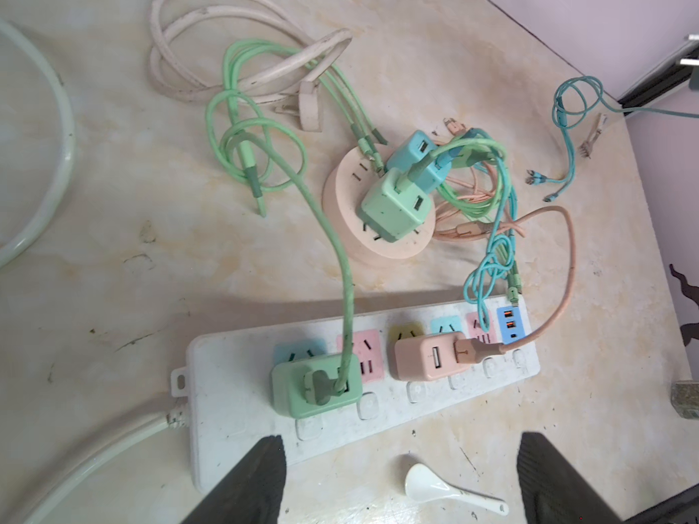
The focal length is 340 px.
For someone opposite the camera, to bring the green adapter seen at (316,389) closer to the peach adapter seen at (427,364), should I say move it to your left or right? Left.
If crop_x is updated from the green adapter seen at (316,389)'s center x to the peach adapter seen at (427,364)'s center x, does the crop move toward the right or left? Right.
